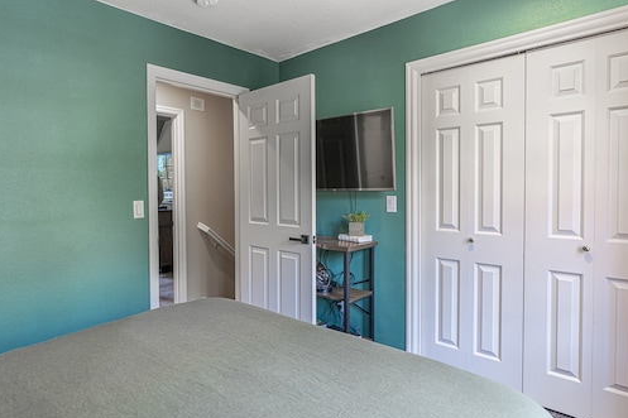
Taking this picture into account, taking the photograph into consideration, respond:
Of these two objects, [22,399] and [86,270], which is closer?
[22,399]

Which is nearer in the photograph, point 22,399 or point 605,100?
point 22,399

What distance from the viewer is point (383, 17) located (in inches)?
97.5

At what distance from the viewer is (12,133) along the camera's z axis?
1717 mm

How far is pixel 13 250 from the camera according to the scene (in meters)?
1.74

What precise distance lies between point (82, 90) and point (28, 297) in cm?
119

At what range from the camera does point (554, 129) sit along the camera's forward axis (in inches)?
81.2

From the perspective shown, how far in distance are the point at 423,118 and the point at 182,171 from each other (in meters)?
2.43

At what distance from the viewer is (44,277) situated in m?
1.86

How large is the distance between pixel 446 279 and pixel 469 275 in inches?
5.6

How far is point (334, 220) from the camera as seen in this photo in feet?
9.67

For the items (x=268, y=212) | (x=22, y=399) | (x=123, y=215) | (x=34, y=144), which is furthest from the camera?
(x=268, y=212)

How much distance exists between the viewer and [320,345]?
4.08ft

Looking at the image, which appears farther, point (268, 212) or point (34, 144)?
point (268, 212)

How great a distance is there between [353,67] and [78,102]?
189cm

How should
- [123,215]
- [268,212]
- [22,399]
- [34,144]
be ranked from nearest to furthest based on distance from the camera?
1. [22,399]
2. [34,144]
3. [123,215]
4. [268,212]

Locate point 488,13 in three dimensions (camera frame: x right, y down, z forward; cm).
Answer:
(101, -115, 220)

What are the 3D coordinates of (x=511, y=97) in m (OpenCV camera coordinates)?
(1.11, -0.64, 2.17)

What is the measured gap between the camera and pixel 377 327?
2728 millimetres

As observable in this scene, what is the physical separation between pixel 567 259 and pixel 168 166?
4897 mm

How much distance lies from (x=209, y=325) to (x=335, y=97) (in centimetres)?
206

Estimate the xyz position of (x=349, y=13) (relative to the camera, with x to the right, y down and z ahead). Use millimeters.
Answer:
(226, -1301, 2396)

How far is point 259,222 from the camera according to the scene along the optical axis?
2.86m
